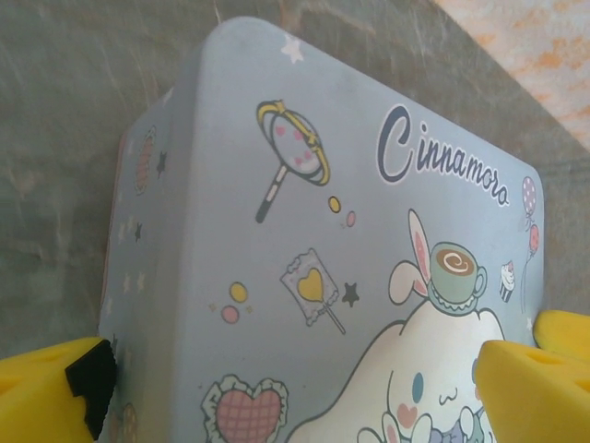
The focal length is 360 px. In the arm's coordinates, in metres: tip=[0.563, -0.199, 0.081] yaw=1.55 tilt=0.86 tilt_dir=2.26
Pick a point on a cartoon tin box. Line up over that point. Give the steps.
Cartoon tin box: pixel (323, 246)
Where the gripper would land: (295, 356)
Error right in the picture ≈ -0.003 m
Error up in the picture ≈ 0.028 m
Picture right, in the arm's axes = (cos(yaw), sin(yaw)) = (cos(1.55), sin(1.55)) = (0.021, 1.000)
Picture up, in the arm's axes = (-sin(yaw), cos(yaw)) = (-1.000, 0.021)
Move = error right × picture right + error up × picture up = -0.003 × (0.021, 1.000) + 0.028 × (-1.000, 0.021) = (-0.028, -0.002) m
New position = tip + move = (0.563, -0.199) + (-0.028, -0.002) = (0.535, -0.201) m
Length of the move = √((-0.028)² + (-0.002)²) = 0.028 m
Already lined up (within 0.02 m)? 0.028 ≥ 0.02, so no
